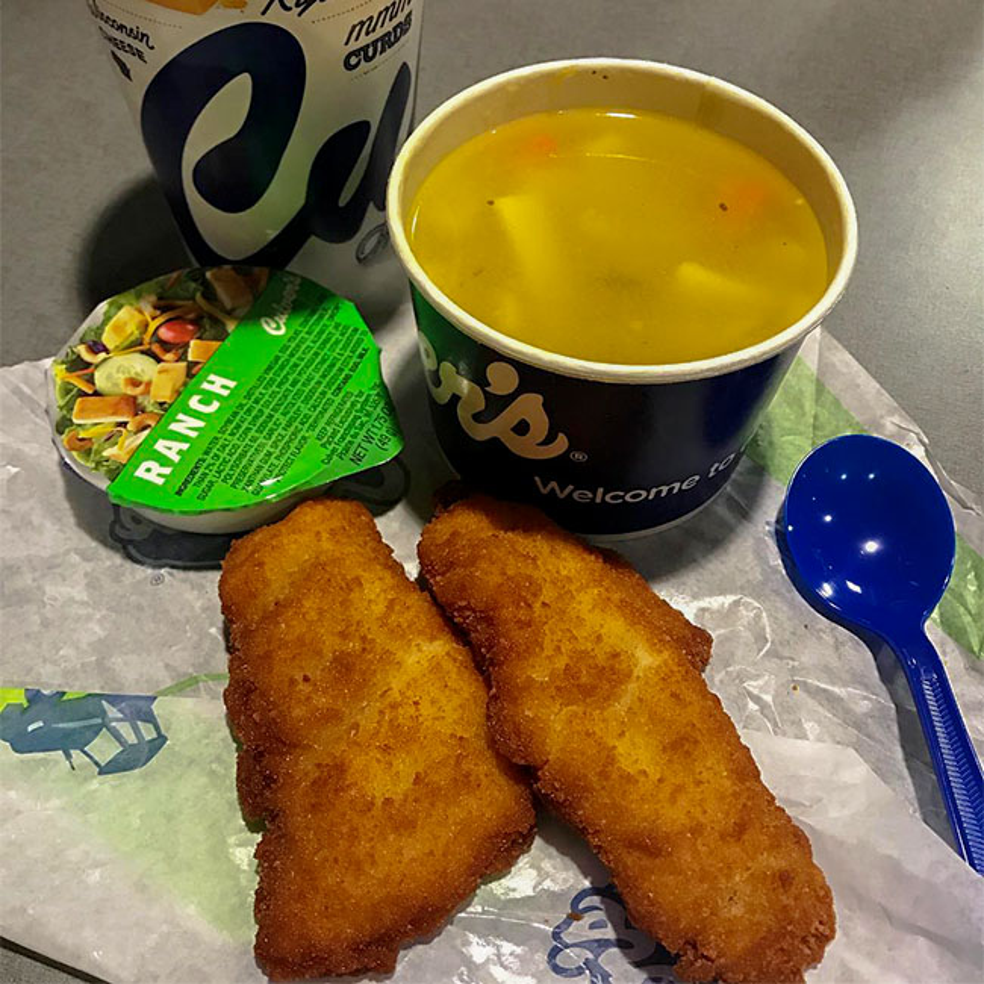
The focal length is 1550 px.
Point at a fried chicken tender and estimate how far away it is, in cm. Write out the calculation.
Position in the image: (356, 745)
Edges: (315, 504), (392, 968)
Apparent span = sqrt((392 - 315)^2 + (968 - 504)^2) = 470 px
True span ≈ 9.4 cm
Distance from the camera = focal length * true span / apparent span = 1550 * 9.4 / 470 = 31.0 cm
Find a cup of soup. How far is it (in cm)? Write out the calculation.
Position in the image: (610, 280)
Edges: (551, 512), (669, 67)
Apparent span = sqrt((669 - 551)^2 + (512 - 67)^2) = 460 px
True span ≈ 9.8 cm
Distance from the camera = focal length * true span / apparent span = 1550 * 9.8 / 460 = 33.0 cm
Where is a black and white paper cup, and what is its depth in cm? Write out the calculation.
Position in the image: (597, 404)
Edges: (569, 527), (656, 64)
Apparent span = sqrt((656 - 569)^2 + (527 - 64)^2) = 471 px
True span ≈ 10.0 cm
Distance from the camera = focal length * true span / apparent span = 1550 * 10.0 / 471 = 32.9 cm
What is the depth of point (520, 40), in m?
0.471
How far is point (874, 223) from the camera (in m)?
0.429
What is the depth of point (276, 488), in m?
0.342
